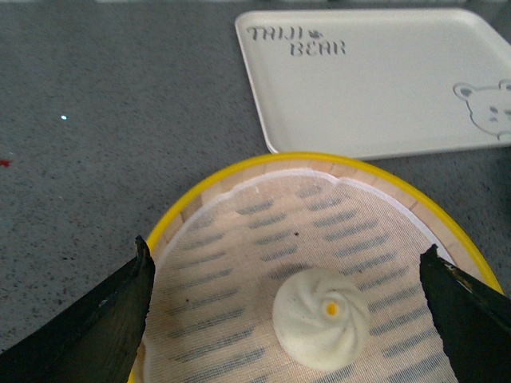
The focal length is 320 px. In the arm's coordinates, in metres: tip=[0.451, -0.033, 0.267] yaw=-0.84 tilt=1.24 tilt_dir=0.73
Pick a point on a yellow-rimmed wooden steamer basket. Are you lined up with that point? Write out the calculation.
Yellow-rimmed wooden steamer basket: pixel (274, 215)
Where the gripper would land, going straight down: (260, 359)
Error right in the picture ≈ 0.010 m
Error up in the picture ≈ 0.098 m
Picture right, in the arm's axes = (cos(yaw), sin(yaw)) = (cos(-0.84), sin(-0.84)) = (0.667, -0.745)
Picture up, in the arm's axes = (-sin(yaw), cos(yaw)) = (0.745, 0.667)
Move = error right × picture right + error up × picture up = 0.010 × (0.667, -0.745) + 0.098 × (0.745, 0.667) = (0.080, 0.058) m
Target = tip + move = (0.451, -0.033) + (0.080, 0.058) = (0.531, 0.025) m
Distance to move = √(0.080² + 0.058²) = 0.099 m
Lined up (within 0.02 m)? 0.099 ≥ 0.02, so no
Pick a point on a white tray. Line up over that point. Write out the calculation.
White tray: pixel (359, 84)
Where the gripper would land, going straight down: (260, 359)
Error right in the picture ≈ 0.119 m
Error up in the picture ≈ 0.307 m
Picture right, in the arm's axes = (cos(yaw), sin(yaw)) = (cos(-0.84), sin(-0.84)) = (0.667, -0.745)
Picture up, in the arm's axes = (-sin(yaw), cos(yaw)) = (0.745, 0.667)
Move = error right × picture right + error up × picture up = 0.119 × (0.667, -0.745) + 0.307 × (0.745, 0.667) = (0.308, 0.116) m
Target = tip + move = (0.451, -0.033) + (0.308, 0.116) = (0.759, 0.083) m
Distance to move = √(0.308² + 0.116²) = 0.329 m
Lined up before moving (within 0.02 m)? 0.329 ≥ 0.02, so no
